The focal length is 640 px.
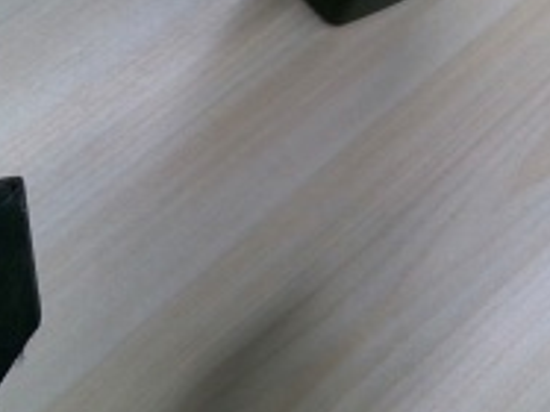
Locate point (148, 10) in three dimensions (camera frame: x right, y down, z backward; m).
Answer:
(-0.034, -0.054, -0.176)

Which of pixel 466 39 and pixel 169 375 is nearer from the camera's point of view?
pixel 169 375

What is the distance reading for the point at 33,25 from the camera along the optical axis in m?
0.172

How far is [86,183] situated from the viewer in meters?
0.163

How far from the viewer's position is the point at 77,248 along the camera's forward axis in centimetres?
15.9

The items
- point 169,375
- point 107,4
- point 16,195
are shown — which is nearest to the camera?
point 16,195

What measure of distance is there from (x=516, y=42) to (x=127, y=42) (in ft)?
0.364

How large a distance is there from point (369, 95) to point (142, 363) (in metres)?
0.092

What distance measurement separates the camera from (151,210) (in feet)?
0.534

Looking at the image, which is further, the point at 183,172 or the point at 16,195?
the point at 183,172

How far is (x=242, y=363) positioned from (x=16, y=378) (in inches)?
2.06

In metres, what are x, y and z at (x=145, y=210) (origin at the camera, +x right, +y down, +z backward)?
(-0.032, 0.001, -0.163)

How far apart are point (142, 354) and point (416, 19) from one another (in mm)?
119

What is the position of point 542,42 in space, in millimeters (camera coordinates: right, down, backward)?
(79, -48, -185)

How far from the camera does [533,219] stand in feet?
0.562

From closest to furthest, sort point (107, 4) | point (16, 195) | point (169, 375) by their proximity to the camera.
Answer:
point (16, 195), point (169, 375), point (107, 4)

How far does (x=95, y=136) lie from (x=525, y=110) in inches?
4.66

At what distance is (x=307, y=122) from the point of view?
17.2cm

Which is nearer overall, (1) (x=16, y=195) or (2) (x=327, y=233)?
(1) (x=16, y=195)

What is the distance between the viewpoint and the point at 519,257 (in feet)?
0.552

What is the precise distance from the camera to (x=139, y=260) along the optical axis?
16.0 cm

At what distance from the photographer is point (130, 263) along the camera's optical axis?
0.522ft
